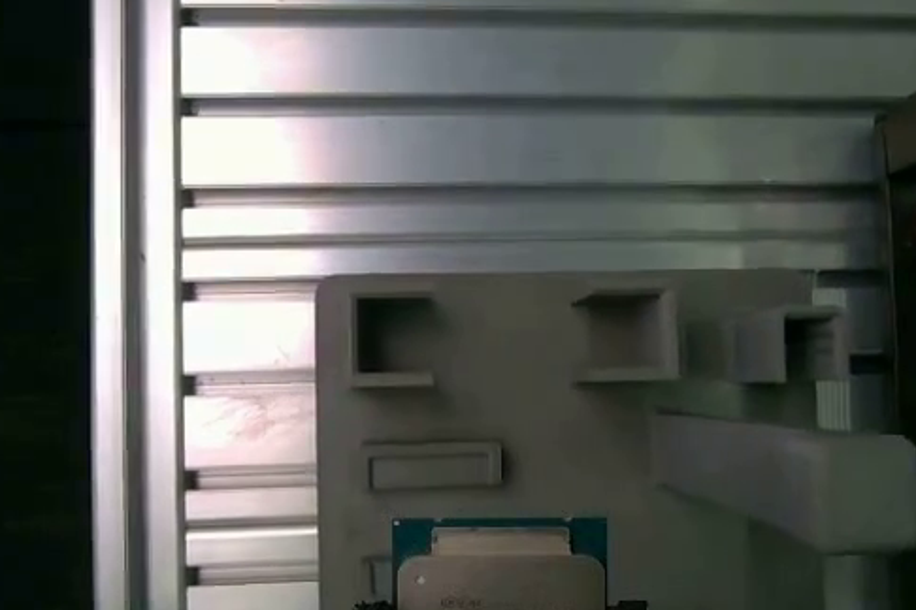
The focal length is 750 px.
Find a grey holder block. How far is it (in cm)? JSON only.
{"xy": [839, 490], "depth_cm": 18.3}
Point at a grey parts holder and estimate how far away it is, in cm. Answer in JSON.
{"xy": [504, 394], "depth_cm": 31.8}
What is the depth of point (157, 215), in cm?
31.6
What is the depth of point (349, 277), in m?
0.32
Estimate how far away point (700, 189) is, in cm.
33.5
